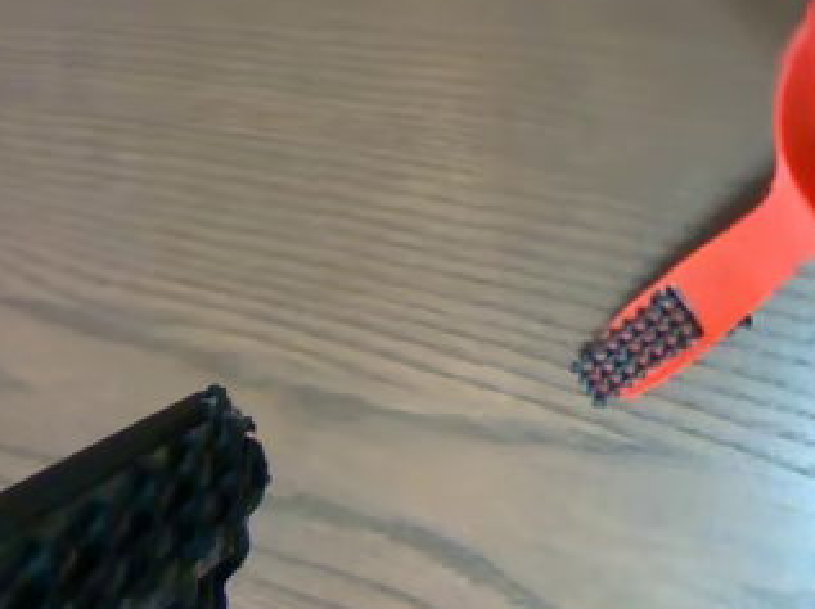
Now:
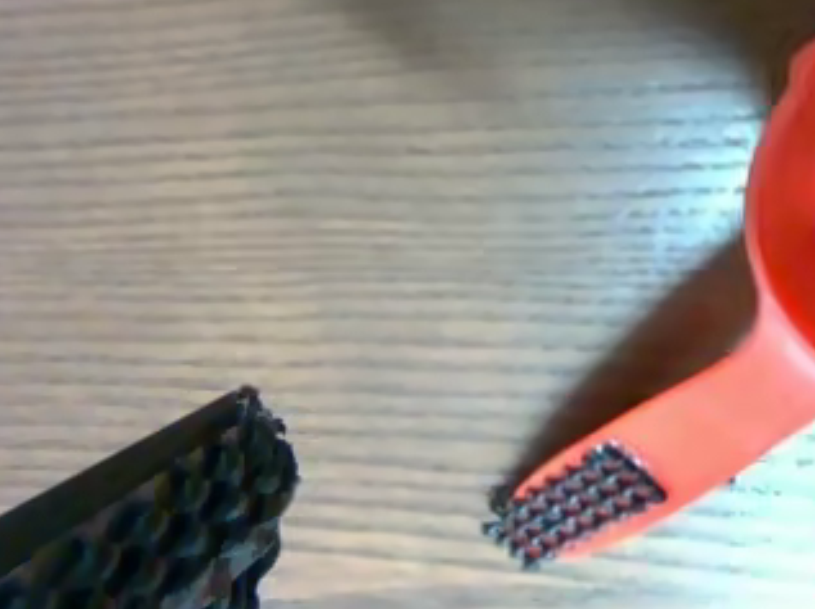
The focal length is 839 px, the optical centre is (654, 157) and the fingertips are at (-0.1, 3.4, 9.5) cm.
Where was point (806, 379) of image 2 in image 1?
[803, 226]
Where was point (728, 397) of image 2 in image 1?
[751, 241]
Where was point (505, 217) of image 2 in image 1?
[640, 114]
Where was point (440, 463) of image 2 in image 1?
[549, 318]
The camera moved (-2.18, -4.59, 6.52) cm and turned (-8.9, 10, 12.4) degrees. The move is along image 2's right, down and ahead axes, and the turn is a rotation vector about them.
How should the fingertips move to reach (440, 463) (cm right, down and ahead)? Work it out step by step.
In image 1: (549, 318)
Lens distortion: small
Without the rotation = (549, 318) rotated by (8.9, -10, -12.4) degrees = (424, 225)
Disparity in y = 225 − 463 = -238 px
Pixels from centre = 225 − 157 = 68 px
Depth = (focal length × move down − pixels from centre × move ahead) ÷ disparity = (839 × (-4.59) − 68 × 6.52) ÷ (-238) = (-3851.01 − 443.36) ÷ (-238) = -4294.37 ÷ (-238) = 18.0 cm
Right of the camera = (x − centre x) × depth ÷ focal length = (440 − 654) × 18.0 ÷ 839 = -4.6 cm
Down from the camera = (y − centre y) × depth ÷ focal length = (463 − 157) × 18.0 ÷ 839 = 6.6 cm
From the fingertips = (right, down, depth) − fingertips = (-4.6, 6.6, 18.0) − (-0.1, 3.4, 9.5) = (-4.5, 3.2, 8.5) cm
Between the fingers? no
